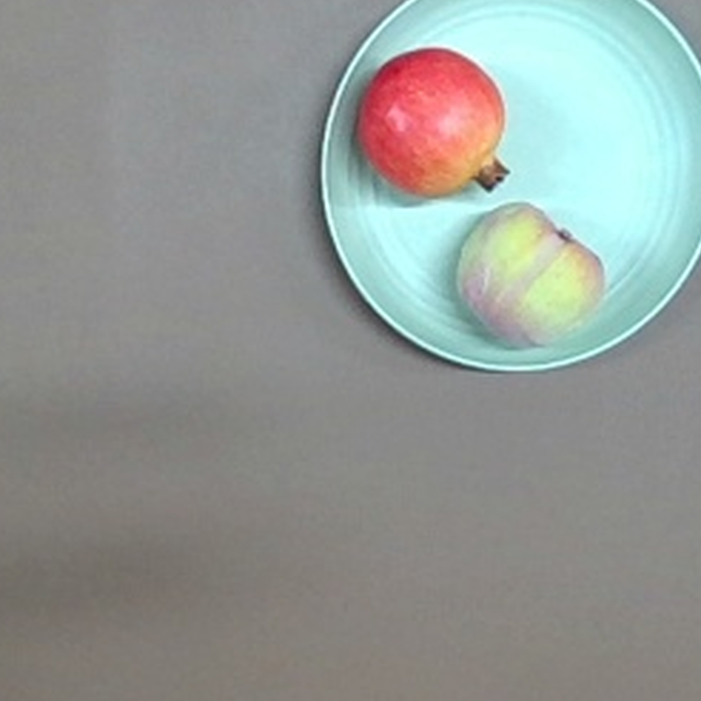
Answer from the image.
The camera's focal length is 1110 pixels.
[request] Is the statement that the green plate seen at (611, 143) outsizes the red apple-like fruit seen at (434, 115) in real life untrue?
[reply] no
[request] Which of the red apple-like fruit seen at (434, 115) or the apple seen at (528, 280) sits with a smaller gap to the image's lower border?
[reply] the apple
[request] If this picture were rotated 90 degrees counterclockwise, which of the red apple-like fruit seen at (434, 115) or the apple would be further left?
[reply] the red apple-like fruit
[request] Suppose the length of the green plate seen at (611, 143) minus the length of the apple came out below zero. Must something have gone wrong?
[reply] yes
